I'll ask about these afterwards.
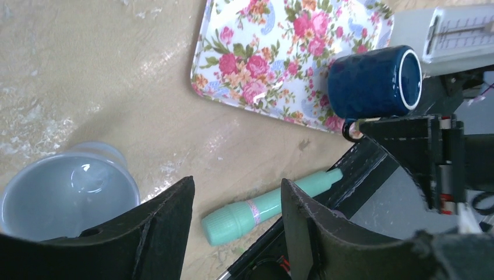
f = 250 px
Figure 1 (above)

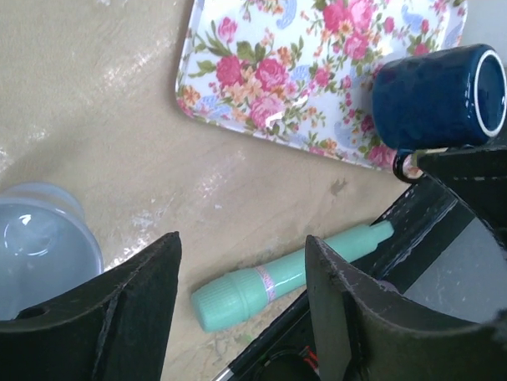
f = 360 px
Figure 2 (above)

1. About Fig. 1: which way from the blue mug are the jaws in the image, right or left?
left
